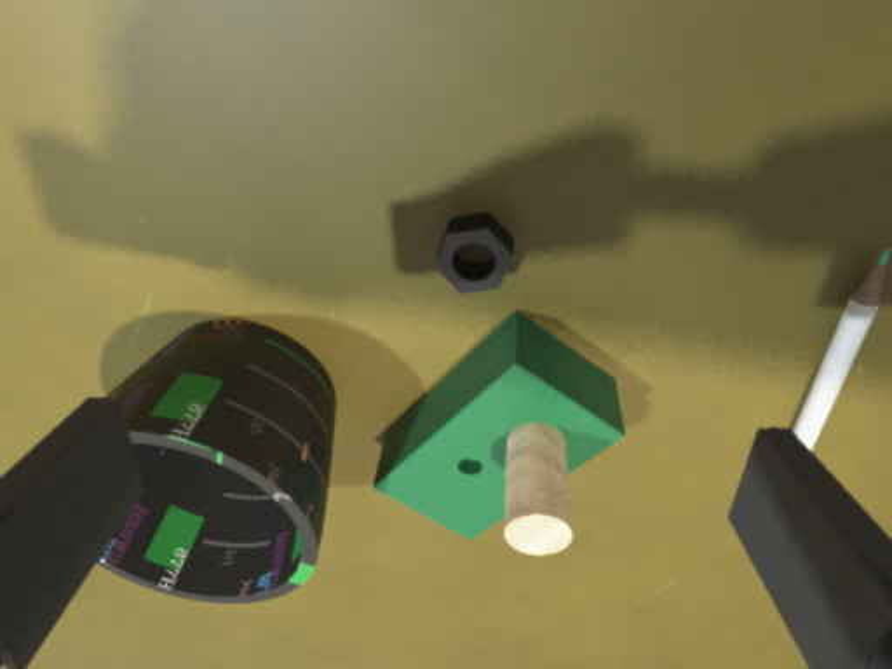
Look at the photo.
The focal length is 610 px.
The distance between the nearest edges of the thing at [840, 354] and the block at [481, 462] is 6.0 cm.
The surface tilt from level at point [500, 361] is 90°.
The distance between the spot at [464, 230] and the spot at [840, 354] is 11.7 cm.
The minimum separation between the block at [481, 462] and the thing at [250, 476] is 1.5 cm.
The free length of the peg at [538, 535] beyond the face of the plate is 3.2 cm.
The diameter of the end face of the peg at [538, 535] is 1.7 cm.
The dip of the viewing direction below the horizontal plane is 52°.
